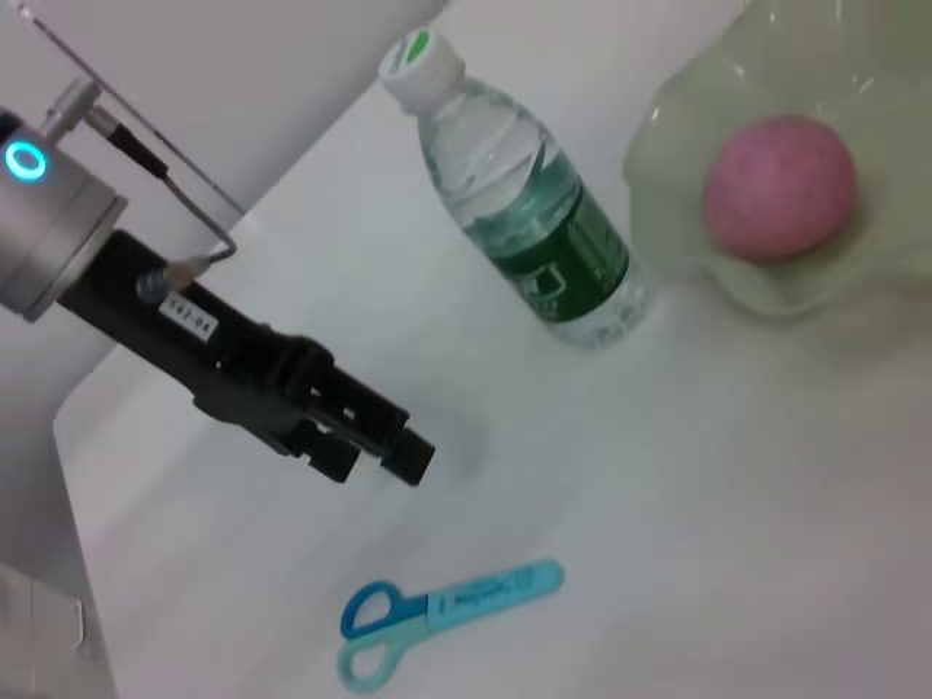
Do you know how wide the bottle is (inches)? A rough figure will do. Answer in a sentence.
The physical width of the bottle comes out to 2 inches.
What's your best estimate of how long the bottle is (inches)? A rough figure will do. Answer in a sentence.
The span of the bottle along its longest direction is 7 inches.
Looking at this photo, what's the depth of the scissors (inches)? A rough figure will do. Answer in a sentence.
Relative to the camera, the scissors sits at a depth of 16 inches.
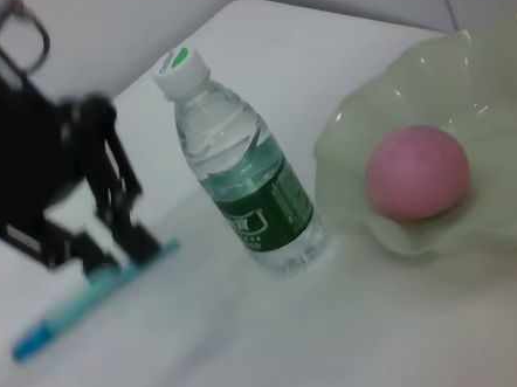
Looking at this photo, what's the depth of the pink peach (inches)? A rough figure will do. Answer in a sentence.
Relative to the camera, the pink peach sits at a depth of 18 inches.
